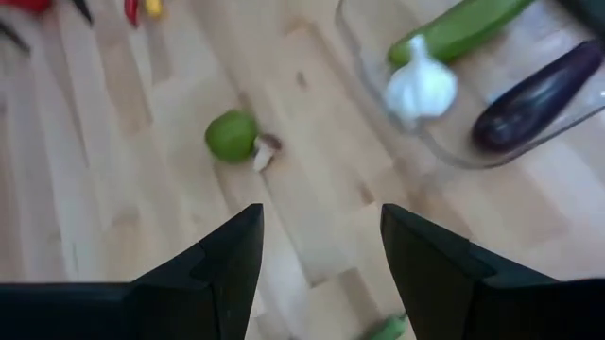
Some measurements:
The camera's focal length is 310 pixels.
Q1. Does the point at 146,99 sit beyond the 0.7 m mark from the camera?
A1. Nope.

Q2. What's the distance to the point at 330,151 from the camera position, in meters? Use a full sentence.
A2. The range from the camera to the point at 330,151 is 0.306 m.

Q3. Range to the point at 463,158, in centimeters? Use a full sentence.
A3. In this image, the depth of the point at 463,158 is roughly 28.4 cm.

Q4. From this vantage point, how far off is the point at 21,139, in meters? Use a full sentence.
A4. The point at 21,139 lies at roughly 0.372 m from the camera.

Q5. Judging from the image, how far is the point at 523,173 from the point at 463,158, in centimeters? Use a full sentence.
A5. The segment joining the point at 523,173 and the point at 463,158 has a length of 5.1 cm.

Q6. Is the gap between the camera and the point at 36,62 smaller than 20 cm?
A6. Nope.

